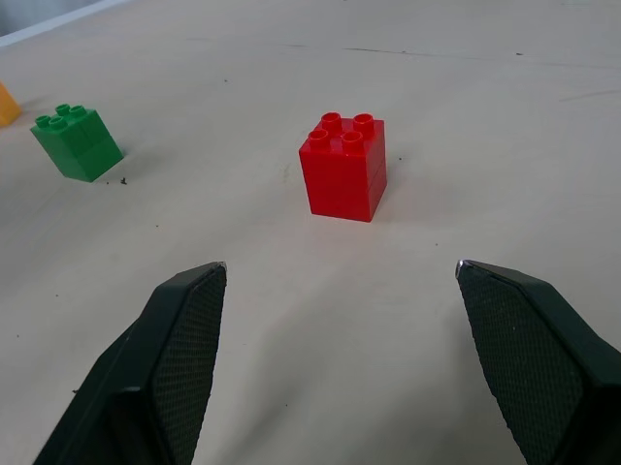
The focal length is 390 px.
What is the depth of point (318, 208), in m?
0.178
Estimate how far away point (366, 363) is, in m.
0.122
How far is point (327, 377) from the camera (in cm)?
12.1
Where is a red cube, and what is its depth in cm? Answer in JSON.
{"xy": [343, 152], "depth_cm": 15.6}
